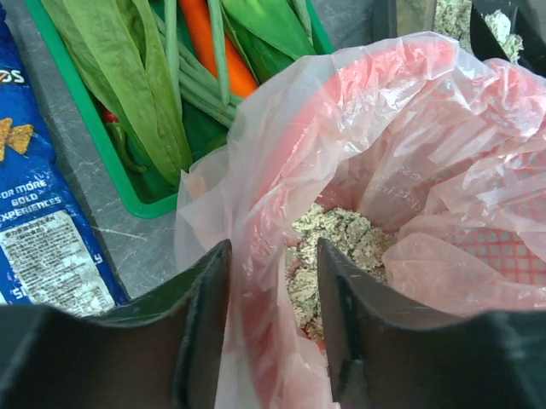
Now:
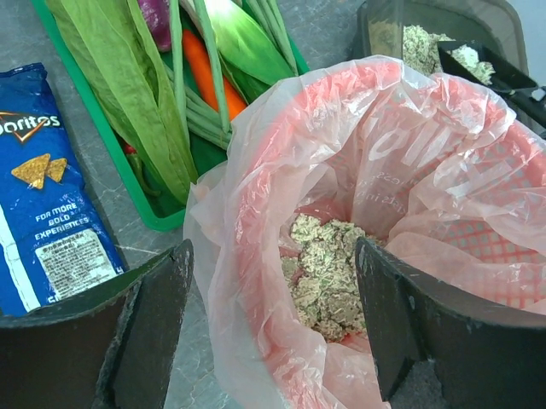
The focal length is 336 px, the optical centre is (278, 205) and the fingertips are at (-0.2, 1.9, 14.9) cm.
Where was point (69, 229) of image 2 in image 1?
[37, 211]
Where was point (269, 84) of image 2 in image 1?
[280, 51]
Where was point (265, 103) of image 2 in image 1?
[287, 91]
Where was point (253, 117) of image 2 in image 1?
[270, 107]
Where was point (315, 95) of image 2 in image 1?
[350, 84]
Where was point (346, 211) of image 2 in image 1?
[353, 200]
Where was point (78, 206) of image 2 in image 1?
[47, 184]
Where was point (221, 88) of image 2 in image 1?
[222, 50]
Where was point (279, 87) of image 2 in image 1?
[305, 69]
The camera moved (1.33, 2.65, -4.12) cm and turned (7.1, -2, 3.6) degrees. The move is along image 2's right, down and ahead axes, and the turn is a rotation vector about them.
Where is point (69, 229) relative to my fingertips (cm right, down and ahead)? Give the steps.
In image 1: (37, 211)
Lens distortion: small
With the camera's turn undone = (37, 211) rotated by (-7.1, 2, -3.6) degrees = (54, 267)
Shift in y = 267 − 229 = 38 px
Pixels from centre = 267 − 205 = 62 px
Depth = (focal length × move down − pixels from centre × move ahead) / shift = (336 × 2.65 − 62 × (-4.12)) / 38 = (890.4 − (-255.44)) / 38 = 1145.84 / 38 = 30.2 cm
Right of the camera ≈ -19.0 cm
Down from the camera ≈ 2.2 cm
From the fingertips = (right, down, depth) − fingertips = (-19.0, 2.2, 30.2) − (-0.2, 1.9, 14.9) = (-18.8, 0.3, 15.3) cm
Between the fingers? no
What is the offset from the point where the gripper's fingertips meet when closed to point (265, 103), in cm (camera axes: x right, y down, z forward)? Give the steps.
In image 1: (287, 91)
Lens distortion: small
With the camera's turn undone = (287, 91) rotated by (-7.1, 2, -3.6) degrees = (293, 135)
Shift in y = 135 − 103 = 32 px
Pixels from centre = 135 − 205 = -70 px
Depth = (focal length × move down − pixels from centre × move ahead) / shift = (336 × 2.65 − (-70) × (-4.12)) / 32 = (890.4 − 288.4) / 32 = 602 / 32 = 18.8 cm
Right of the camera = (x − centre x) × depth / focal length = (265 − 278) × 18.8 / 336 = -0.7 cm
Down from the camera = (y − centre y) × depth / focal length = (103 − 205) × 18.8 / 336 = -5.7 cm
From the fingertips = (right, down, depth) − fingertips = (-0.7, -5.7, 18.8) − (-0.2, 1.9, 14.9) = (-0.5, -7.6, 3.9) cm
Between the fingers? no
